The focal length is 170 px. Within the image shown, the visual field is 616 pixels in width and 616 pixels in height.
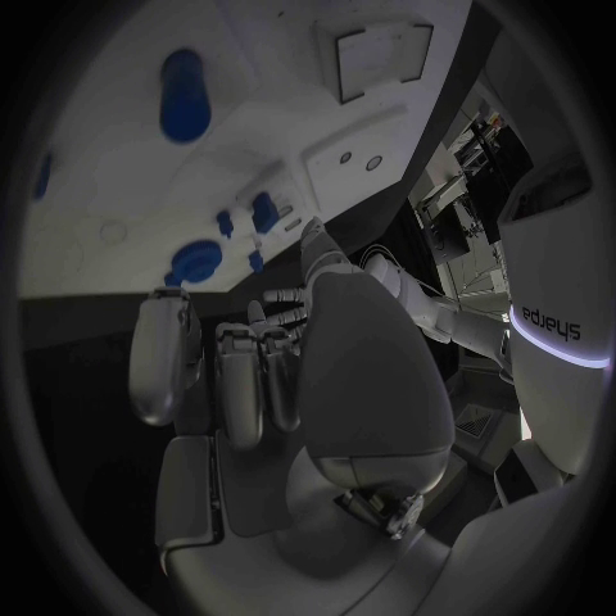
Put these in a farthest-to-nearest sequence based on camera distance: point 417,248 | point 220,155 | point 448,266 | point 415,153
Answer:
point 448,266 → point 417,248 → point 415,153 → point 220,155

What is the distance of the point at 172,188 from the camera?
3.42 inches

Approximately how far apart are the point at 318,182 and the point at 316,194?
0.019m

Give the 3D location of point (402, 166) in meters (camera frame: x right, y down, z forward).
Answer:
(0.152, -0.174, 0.205)

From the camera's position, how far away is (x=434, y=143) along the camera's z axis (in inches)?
6.81

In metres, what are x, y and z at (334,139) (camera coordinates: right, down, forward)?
(0.028, -0.122, 0.126)

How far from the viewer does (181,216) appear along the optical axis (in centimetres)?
12.0

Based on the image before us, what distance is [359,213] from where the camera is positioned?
1.065 ft

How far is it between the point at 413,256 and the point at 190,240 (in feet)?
4.811

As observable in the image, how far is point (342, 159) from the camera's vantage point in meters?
0.149

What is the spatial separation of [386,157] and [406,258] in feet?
4.173

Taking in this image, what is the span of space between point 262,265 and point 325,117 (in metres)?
0.198

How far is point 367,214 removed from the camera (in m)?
0.350

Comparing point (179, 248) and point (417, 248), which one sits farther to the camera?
point (417, 248)

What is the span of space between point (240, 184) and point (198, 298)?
9.15 inches

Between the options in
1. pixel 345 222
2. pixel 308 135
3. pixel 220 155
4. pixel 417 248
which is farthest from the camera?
pixel 417 248

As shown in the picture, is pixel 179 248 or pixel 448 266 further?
pixel 448 266

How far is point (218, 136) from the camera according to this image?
3.11 inches

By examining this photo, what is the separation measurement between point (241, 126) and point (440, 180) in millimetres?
1443

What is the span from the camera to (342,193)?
0.702 feet

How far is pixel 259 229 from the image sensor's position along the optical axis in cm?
14.5

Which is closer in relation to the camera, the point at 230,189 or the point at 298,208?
the point at 230,189

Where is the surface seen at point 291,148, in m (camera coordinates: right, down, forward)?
(-0.010, -0.106, 0.120)
